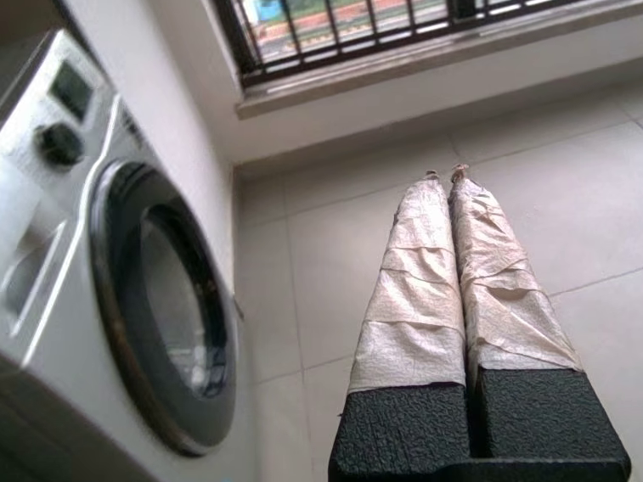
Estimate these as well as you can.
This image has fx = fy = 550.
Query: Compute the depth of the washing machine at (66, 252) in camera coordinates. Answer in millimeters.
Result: 732
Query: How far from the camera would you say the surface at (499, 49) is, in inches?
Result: 70.1
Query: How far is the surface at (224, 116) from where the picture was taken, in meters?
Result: 1.840
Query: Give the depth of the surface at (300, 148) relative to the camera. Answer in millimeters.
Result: 1959
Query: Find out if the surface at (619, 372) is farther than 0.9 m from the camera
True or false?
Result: true
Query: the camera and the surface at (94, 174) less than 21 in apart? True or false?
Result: false
